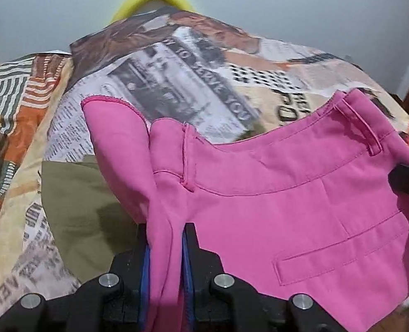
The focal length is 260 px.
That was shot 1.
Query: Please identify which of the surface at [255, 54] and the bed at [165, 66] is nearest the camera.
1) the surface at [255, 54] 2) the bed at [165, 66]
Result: 2
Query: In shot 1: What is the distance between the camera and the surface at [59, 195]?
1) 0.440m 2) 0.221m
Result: 2
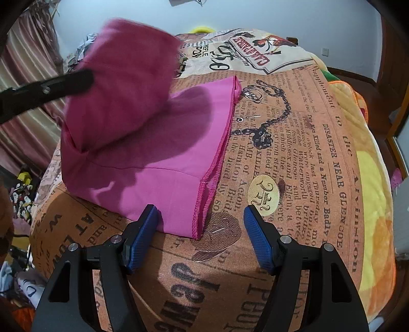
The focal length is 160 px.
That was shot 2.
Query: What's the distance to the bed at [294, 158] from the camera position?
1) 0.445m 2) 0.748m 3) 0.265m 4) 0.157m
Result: 4
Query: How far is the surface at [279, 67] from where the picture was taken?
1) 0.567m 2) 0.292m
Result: 2
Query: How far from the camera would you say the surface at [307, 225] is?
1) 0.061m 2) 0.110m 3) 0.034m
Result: 2
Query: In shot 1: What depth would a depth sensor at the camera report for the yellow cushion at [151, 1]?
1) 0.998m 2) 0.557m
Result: 1
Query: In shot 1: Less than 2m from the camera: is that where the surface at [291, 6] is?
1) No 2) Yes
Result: 2
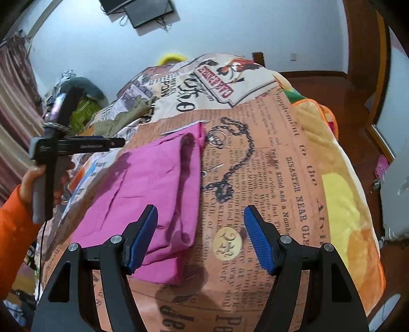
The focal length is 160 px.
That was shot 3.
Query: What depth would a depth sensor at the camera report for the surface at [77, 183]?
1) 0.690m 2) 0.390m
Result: 2
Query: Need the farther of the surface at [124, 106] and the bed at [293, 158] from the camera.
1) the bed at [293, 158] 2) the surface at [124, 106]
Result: 2
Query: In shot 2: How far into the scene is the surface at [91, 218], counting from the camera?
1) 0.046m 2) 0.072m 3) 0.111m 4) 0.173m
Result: 3
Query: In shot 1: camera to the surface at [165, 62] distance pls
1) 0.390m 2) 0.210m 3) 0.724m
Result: 1
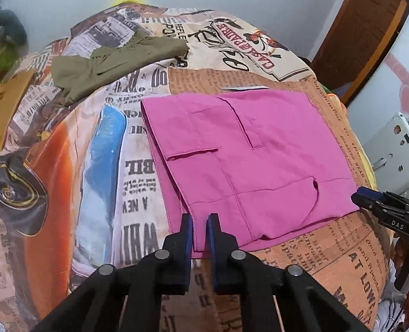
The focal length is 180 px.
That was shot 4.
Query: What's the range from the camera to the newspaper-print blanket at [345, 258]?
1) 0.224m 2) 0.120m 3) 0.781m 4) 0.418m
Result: 2
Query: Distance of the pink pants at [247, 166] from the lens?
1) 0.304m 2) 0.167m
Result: 2
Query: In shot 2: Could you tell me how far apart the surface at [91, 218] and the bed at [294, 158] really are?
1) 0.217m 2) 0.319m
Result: 1
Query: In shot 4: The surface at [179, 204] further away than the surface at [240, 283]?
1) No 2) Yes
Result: 2
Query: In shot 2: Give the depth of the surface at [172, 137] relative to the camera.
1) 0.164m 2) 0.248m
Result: 1
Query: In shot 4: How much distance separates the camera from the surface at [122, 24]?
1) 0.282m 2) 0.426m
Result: 2
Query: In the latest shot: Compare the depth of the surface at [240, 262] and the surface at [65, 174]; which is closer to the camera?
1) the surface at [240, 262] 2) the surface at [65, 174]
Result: 1
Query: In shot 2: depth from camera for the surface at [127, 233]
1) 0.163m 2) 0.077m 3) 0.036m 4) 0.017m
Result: 2
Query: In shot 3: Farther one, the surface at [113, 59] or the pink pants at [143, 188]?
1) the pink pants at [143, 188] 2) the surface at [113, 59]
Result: 2
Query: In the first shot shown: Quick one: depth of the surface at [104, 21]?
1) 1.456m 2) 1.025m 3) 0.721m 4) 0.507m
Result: 2
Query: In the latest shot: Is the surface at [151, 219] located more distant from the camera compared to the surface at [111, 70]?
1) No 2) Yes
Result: 1
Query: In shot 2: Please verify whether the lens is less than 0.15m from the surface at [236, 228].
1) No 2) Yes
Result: 2
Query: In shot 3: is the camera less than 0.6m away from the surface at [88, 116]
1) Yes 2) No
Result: 2
